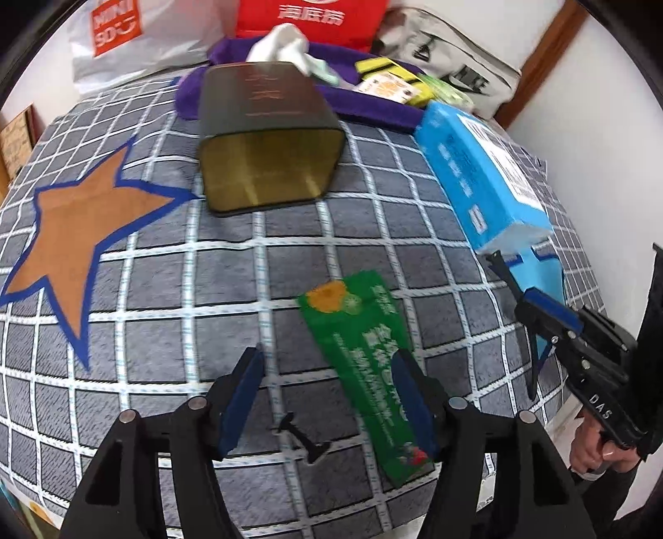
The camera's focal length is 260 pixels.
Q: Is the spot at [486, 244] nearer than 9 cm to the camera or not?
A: No
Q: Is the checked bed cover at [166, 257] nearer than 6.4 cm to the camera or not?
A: No
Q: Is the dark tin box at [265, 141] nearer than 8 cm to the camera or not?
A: No
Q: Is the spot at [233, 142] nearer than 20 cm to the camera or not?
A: Yes
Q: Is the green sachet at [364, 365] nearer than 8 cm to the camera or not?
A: No
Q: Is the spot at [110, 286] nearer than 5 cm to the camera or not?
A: No
